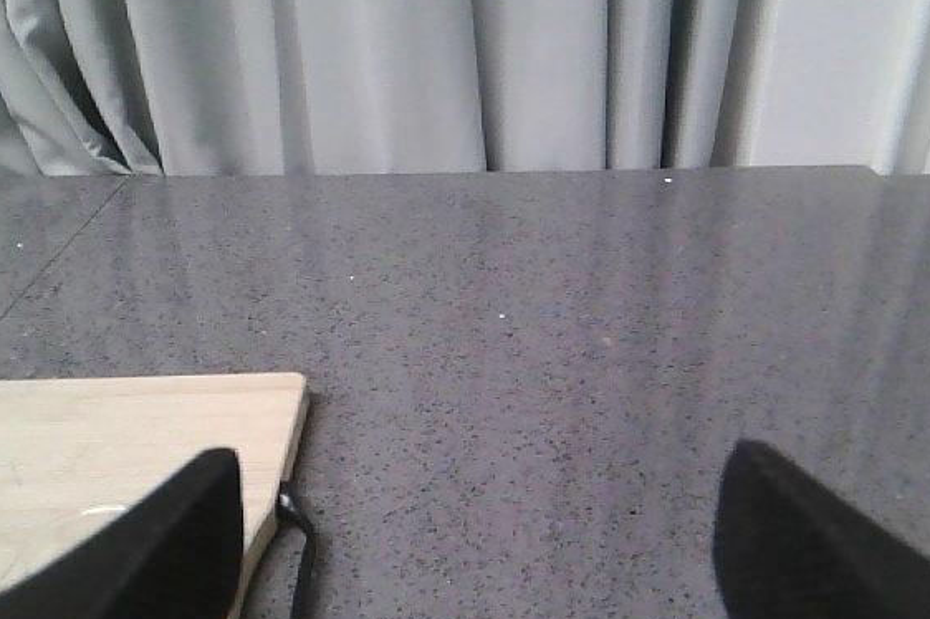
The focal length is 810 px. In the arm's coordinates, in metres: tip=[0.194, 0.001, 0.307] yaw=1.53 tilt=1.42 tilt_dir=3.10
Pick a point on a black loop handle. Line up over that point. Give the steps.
Black loop handle: pixel (287, 586)
Going straight down, the gripper lands: below the picture
Offset right in the picture ≈ -0.086 m
Offset up in the picture ≈ 0.153 m
Picture right, in the arm's axes = (cos(yaw), sin(yaw)) = (cos(1.53), sin(1.53)) = (0.041, 0.999)
Picture up, in the arm's axes = (-sin(yaw), cos(yaw)) = (-0.999, 0.041)
Move = offset right · picture right + offset up · picture up = -0.086 · (0.041, 0.999) + 0.153 · (-0.999, 0.041) = (-0.156, -0.080) m
Goal = tip + move = (0.194, 0.001) + (-0.156, -0.080) = (0.038, -0.079) m
Length of the move = √((-0.156)² + (-0.080)²) = 0.175 m
Lined up to begin with (within 0.02 m)? 0.175 ≥ 0.02, so no
